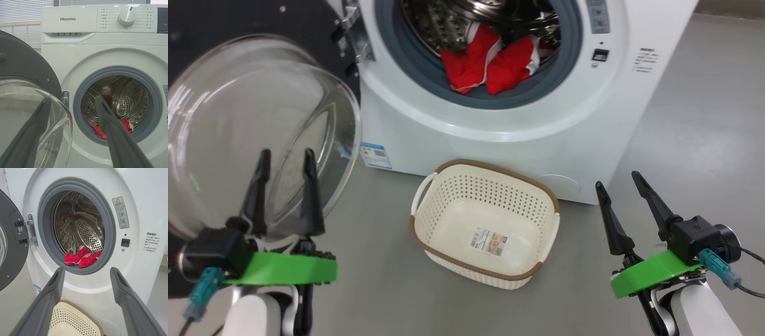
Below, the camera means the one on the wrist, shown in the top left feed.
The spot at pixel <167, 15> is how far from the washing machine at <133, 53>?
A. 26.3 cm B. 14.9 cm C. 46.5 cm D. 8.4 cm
B

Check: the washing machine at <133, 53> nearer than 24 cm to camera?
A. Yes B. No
B

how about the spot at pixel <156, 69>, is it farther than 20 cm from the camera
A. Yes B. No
A

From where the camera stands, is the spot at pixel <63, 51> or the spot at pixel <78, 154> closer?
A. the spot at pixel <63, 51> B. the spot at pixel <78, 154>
A

